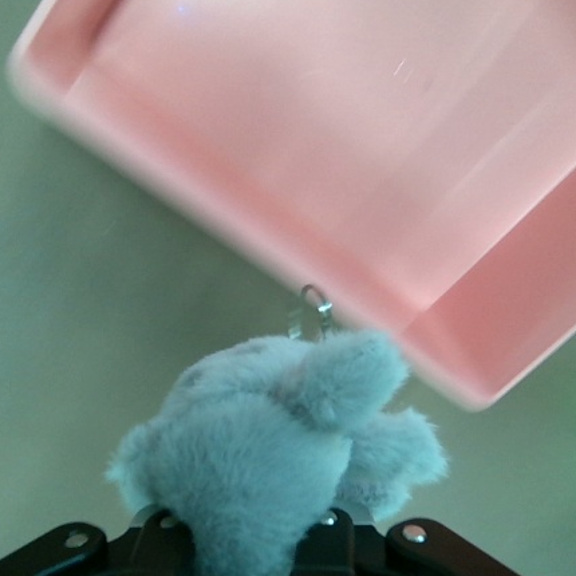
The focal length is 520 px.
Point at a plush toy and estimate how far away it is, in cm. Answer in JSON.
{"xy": [271, 433], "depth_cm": 12.2}
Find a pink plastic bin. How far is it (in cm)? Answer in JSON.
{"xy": [468, 148], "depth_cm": 35.1}
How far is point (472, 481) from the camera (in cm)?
54.4
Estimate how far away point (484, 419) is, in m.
0.497
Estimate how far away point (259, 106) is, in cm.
31.1
